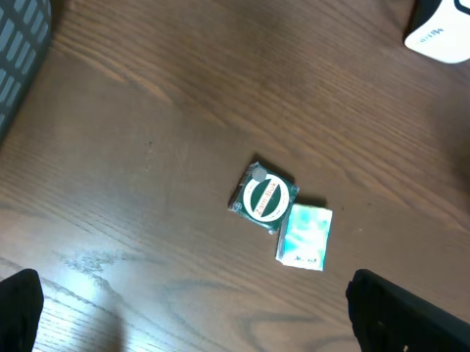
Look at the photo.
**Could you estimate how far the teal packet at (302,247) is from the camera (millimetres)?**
377 millimetres.

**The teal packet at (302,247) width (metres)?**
0.056 metres or so.

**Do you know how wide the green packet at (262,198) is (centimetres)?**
roughly 6.6 centimetres

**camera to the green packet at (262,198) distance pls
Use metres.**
Somewhere near 0.377 metres.

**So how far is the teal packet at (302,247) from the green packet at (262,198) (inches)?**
2.9 inches

